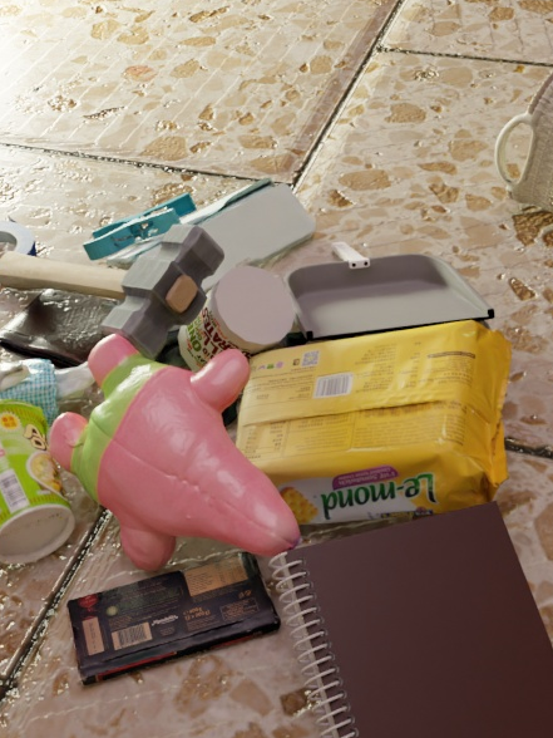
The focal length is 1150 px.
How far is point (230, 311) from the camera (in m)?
1.00
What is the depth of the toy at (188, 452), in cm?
89.1
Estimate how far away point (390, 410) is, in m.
0.89
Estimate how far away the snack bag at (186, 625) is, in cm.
87.4
